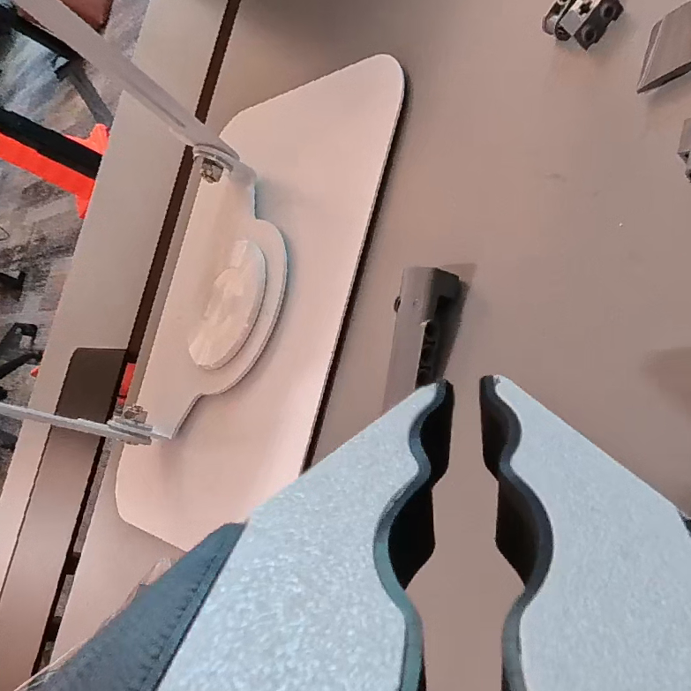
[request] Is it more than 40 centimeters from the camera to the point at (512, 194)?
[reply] no
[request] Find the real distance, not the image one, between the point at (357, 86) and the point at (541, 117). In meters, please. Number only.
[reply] 0.115
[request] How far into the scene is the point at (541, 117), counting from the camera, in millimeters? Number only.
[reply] 241
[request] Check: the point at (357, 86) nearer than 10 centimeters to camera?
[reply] no
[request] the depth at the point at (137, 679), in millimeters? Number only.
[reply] 74
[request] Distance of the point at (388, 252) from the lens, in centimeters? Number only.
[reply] 28.4
